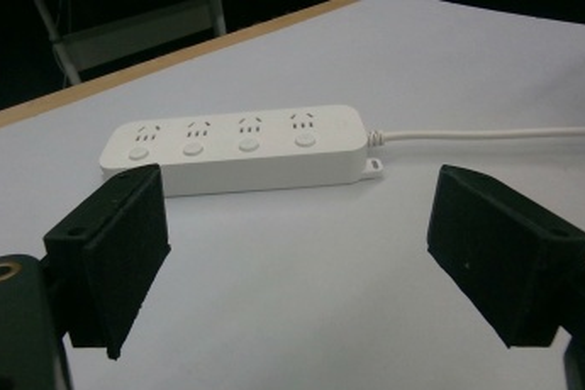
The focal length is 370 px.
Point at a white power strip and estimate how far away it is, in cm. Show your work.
Pixel: (289, 148)
Edges: (100, 164), (367, 141)
Apparent span = √((367 - 100)² + (164 - 141)²) = 268 px
Actual span ≈ 19.9 cm
Distance = focal length × actual span / apparent span = 370 × 19.9 / 268 = 27.5 cm
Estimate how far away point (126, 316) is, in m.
0.084
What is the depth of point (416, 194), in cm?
26.7
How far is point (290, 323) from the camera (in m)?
0.201
